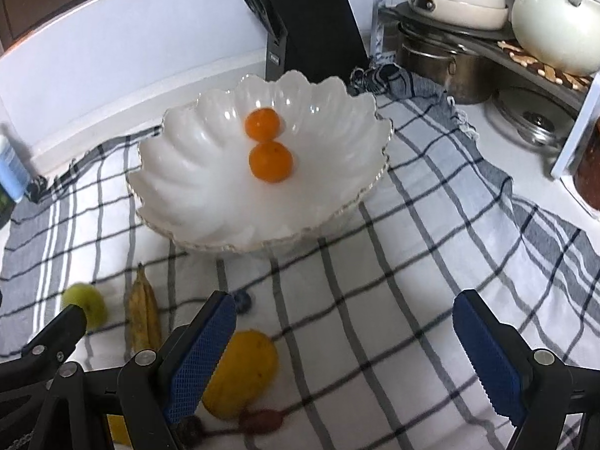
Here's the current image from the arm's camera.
[request] If the robot picked up the black knife block at x=304, y=11, would it need to carry it left or right to reach the white scalloped bowl at x=202, y=196?
(A) right
(B) left
[reply] B
[request] To bring the white scalloped bowl at x=202, y=196 over to the black knife block at x=304, y=11, does the robot need to move it down or up in the image?
(A) down
(B) up
[reply] B
[request] In this photo, would you say the orange fruit at x=271, y=158 is down or up from the black knife block at x=304, y=11?
(A) up
(B) down
[reply] B
[request] From this view, does the orange fruit at x=271, y=158 appear wider than 3 inches?
(A) No
(B) Yes
[reply] A
